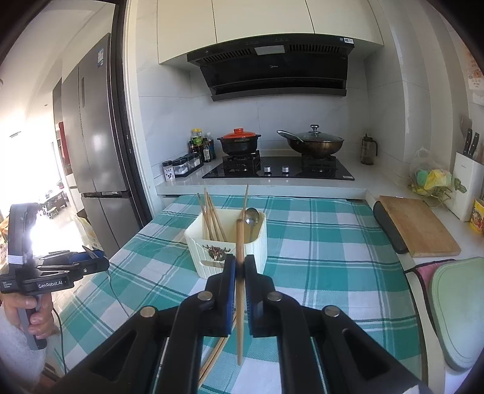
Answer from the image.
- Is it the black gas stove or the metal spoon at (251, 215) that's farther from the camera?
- the black gas stove
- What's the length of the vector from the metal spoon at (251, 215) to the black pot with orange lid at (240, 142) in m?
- Close to 0.634 metres.
